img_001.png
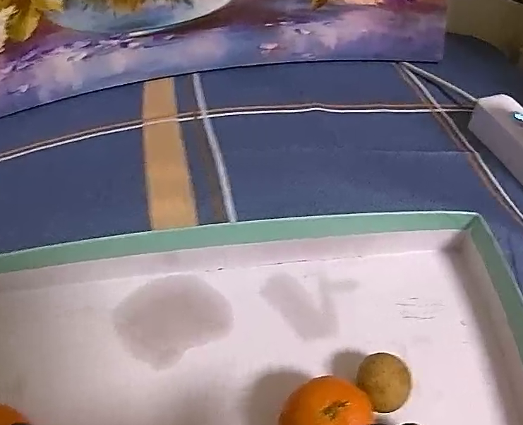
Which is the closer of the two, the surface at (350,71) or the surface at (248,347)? The surface at (248,347)
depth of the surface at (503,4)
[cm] 45.5cm
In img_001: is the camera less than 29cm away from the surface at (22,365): Yes
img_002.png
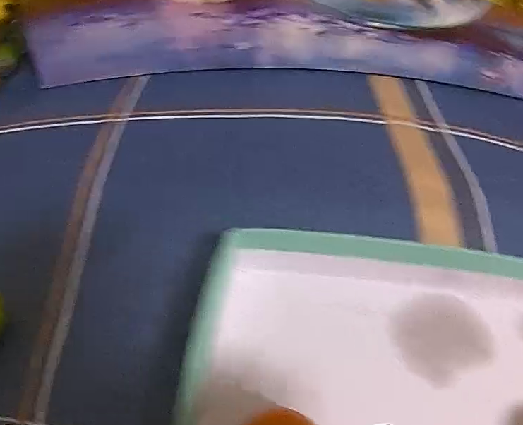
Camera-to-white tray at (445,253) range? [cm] 20.0cm
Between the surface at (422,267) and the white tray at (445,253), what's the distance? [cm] 1.4cm
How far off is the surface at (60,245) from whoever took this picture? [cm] 23.3cm
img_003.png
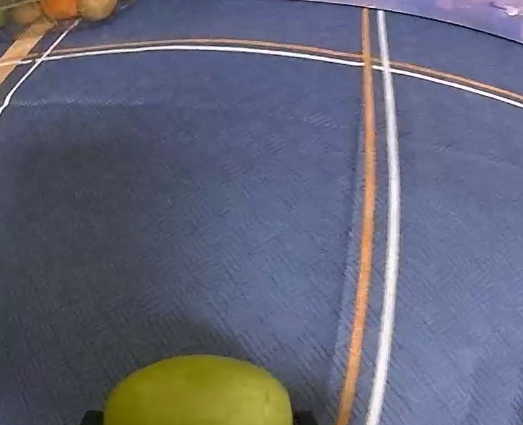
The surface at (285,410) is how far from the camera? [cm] 9.7cm
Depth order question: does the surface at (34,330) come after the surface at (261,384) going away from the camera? Yes
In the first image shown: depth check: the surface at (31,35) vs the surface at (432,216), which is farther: The surface at (31,35)
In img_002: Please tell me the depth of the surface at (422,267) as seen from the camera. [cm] 20.6cm
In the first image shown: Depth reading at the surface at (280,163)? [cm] 28.1cm
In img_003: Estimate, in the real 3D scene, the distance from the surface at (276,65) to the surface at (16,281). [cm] 15.7cm
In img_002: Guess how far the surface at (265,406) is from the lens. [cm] 17.4cm
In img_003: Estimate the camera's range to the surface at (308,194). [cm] 16.5cm
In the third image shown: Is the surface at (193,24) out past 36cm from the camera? No
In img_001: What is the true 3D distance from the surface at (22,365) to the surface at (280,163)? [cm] 19.6cm
